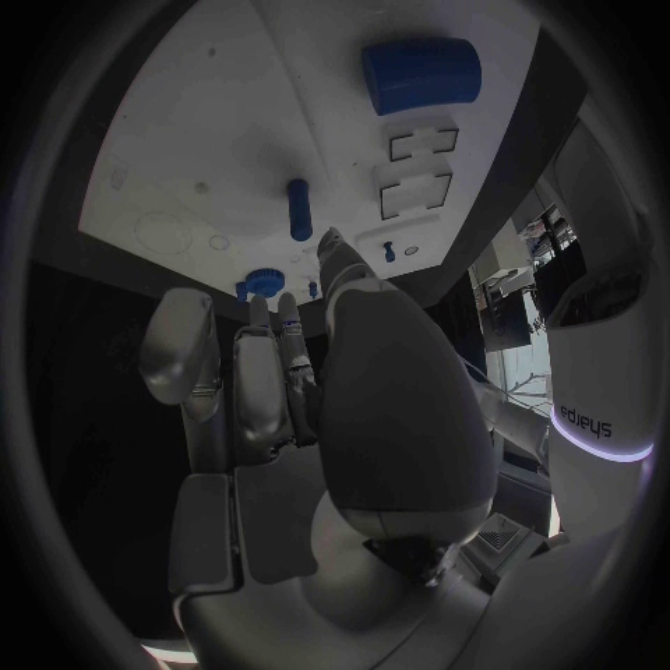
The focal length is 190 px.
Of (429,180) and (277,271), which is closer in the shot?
(429,180)

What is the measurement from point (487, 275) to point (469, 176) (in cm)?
158.3

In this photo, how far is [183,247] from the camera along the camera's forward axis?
0.161 m

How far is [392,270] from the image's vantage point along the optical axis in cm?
32.6

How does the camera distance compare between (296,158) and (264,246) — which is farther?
(264,246)

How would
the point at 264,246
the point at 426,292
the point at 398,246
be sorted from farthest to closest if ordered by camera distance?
the point at 426,292
the point at 398,246
the point at 264,246

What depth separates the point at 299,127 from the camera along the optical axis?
86 millimetres

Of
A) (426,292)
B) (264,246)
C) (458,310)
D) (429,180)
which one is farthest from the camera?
(458,310)

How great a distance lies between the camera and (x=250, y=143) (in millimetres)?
86

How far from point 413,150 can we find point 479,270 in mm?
1705

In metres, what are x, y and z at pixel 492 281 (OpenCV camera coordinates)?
(1.469, -0.386, 1.312)

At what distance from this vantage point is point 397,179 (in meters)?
0.129

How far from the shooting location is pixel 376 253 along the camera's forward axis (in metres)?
0.257

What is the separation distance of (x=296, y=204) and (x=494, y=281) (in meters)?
1.991

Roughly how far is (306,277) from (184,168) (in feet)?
0.720

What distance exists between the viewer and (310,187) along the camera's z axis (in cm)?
13.2

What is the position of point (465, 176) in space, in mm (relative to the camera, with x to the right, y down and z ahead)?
(139, -131, 138)

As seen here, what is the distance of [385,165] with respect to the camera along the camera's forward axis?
0.126 metres

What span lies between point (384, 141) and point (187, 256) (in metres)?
0.222

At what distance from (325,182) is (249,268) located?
15.2cm

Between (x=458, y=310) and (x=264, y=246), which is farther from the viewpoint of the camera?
(x=458, y=310)

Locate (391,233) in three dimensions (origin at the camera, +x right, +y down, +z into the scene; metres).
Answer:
(0.076, -0.101, 0.216)

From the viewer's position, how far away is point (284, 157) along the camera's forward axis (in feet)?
0.335
